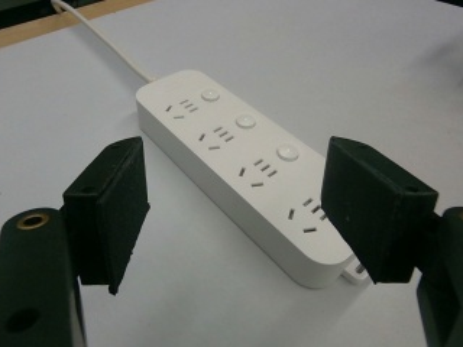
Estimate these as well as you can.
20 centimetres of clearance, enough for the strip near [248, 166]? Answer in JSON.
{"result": true}
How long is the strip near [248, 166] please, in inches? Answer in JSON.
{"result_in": 8.6}
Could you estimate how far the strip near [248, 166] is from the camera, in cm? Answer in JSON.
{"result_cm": 20.9}
